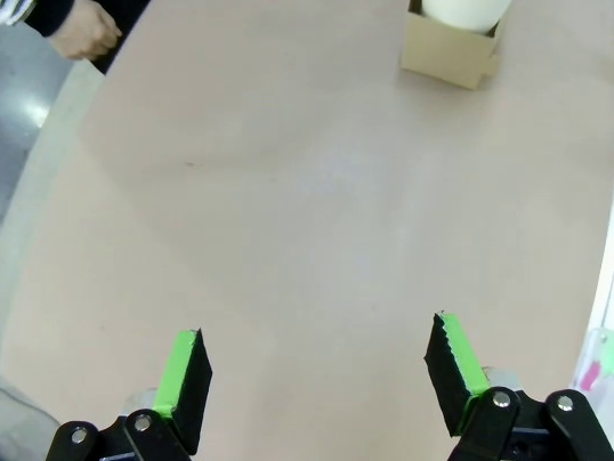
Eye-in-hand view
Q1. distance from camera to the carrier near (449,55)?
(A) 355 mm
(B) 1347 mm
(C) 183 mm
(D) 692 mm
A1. (A)

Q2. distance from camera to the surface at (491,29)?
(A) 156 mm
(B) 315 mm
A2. (B)

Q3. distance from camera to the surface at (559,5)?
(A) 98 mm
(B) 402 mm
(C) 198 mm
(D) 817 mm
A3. (B)

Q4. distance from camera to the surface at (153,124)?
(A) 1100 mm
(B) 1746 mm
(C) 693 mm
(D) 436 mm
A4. (D)

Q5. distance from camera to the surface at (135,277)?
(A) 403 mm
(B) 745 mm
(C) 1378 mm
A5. (A)

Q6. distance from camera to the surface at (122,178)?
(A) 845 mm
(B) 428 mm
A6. (B)

